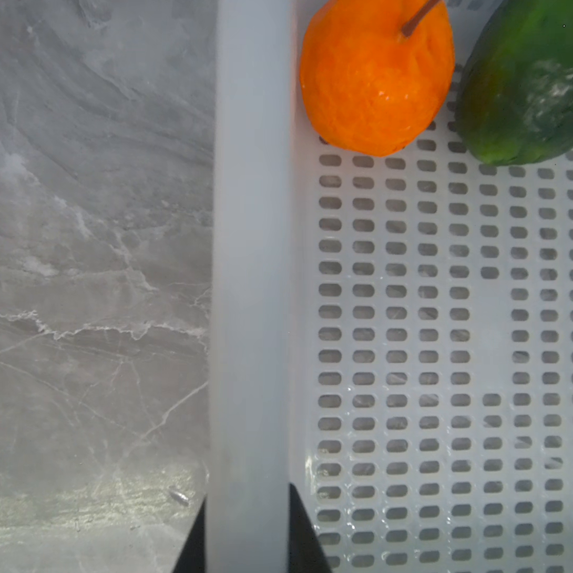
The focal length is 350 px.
Sideways bump of the green fruit at (x=562, y=50) with the gripper: leading edge is right or left, camera view?
Right

If the white basket at (x=513, y=360) gets towed away from the middle of the image, which side goes last, right or left?
Left

